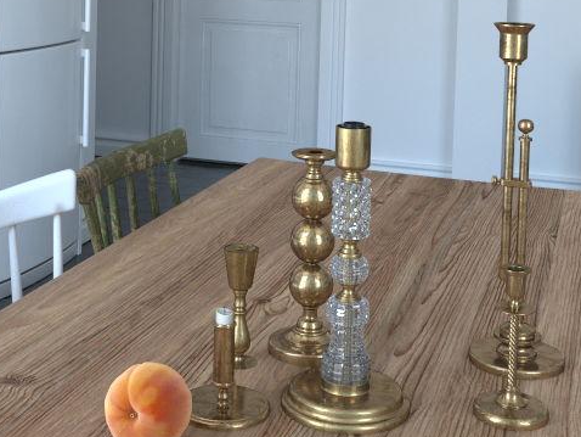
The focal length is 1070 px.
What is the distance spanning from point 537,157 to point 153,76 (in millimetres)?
2003

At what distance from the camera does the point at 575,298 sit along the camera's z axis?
160 cm

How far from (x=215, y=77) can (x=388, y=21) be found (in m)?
0.99

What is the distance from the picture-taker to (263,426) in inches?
46.1

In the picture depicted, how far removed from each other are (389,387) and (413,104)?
416 centimetres

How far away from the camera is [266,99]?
5.56 metres

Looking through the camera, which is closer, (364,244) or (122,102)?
(364,244)

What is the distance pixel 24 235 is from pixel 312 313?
250cm

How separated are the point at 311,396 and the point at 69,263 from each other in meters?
2.94

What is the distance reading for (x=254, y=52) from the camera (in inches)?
217

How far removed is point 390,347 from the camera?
1.39 meters

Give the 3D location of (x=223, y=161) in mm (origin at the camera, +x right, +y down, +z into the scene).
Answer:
(-370, -310, 5941)

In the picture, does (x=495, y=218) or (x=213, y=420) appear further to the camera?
(x=495, y=218)

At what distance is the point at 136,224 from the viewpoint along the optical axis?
6.71ft

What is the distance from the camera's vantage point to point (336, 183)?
1.16m

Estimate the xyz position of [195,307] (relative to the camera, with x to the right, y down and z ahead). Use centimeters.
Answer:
(-13, 12, 150)

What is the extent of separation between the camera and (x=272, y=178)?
2250mm

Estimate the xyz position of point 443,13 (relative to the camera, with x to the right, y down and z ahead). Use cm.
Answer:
(74, -98, 514)

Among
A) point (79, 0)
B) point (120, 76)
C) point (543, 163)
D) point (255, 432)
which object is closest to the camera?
point (255, 432)

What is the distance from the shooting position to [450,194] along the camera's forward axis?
7.18 ft

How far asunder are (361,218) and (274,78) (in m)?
4.42

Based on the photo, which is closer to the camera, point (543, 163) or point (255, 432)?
point (255, 432)

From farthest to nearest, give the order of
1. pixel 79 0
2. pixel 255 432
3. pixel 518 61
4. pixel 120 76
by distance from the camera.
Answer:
1. pixel 120 76
2. pixel 79 0
3. pixel 518 61
4. pixel 255 432
